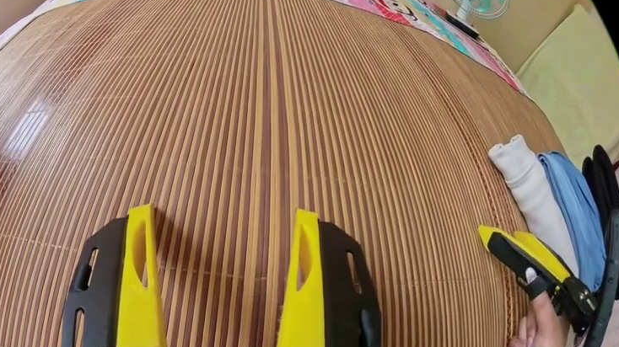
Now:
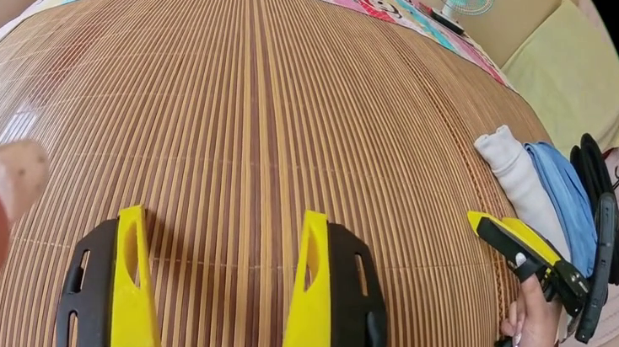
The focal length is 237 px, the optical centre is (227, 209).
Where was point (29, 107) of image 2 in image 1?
[41, 106]
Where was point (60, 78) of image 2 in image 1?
[71, 78]
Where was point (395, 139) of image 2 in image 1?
[408, 147]
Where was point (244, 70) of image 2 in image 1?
[257, 73]
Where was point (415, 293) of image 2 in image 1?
[422, 308]
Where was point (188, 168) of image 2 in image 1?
[198, 173]
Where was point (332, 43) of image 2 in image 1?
[347, 46]
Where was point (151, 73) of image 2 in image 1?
[162, 75]
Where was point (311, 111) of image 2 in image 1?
[324, 117]
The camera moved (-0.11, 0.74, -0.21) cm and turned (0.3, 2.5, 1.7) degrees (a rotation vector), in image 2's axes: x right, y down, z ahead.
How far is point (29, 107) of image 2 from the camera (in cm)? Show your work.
Same point in image 1: (41, 106)
Lens distortion: too large to triangulate
Estimated depth ≈ 24.5 cm
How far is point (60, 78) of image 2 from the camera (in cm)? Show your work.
Same point in image 1: (71, 78)
Lens distortion: too large to triangulate
Estimated depth ≈ 27.1 cm
